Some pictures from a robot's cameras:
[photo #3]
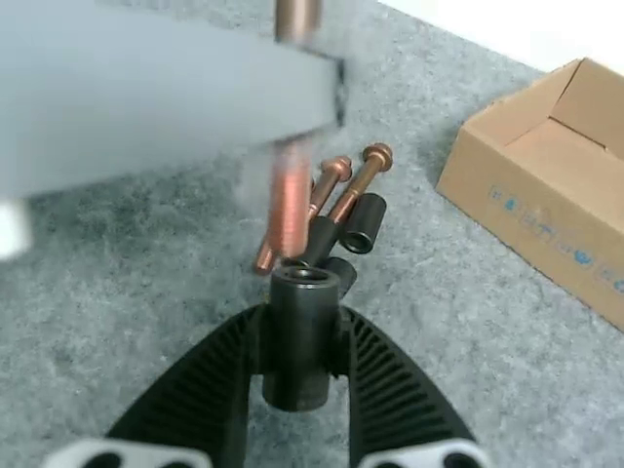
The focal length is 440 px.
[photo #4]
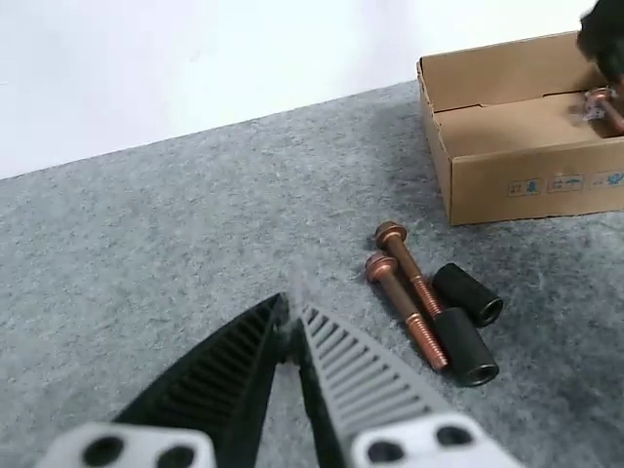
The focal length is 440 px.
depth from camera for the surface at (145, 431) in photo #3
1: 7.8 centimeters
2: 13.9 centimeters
1: 7.8 centimeters
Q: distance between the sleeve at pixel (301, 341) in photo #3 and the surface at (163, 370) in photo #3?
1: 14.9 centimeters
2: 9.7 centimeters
2: 9.7 centimeters
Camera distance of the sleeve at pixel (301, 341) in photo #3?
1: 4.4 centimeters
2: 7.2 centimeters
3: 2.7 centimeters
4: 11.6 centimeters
4: 11.6 centimeters
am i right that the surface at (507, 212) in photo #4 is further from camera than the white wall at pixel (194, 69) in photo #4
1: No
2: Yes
1: No
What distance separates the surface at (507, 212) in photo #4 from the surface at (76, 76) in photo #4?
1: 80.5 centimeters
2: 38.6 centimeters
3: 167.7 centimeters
2: 38.6 centimeters
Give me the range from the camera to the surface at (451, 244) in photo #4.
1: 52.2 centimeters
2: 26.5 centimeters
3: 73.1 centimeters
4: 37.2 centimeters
2: 26.5 centimeters
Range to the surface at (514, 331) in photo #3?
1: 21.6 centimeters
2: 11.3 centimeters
1: 21.6 centimeters
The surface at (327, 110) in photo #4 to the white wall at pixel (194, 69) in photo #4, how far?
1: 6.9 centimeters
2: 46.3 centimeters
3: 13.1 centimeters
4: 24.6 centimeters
3: 13.1 centimeters
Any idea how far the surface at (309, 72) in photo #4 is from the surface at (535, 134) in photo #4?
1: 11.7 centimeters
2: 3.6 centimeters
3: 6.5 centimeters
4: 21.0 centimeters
4: 21.0 centimeters
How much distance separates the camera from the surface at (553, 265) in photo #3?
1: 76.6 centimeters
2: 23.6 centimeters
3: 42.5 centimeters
2: 23.6 centimeters
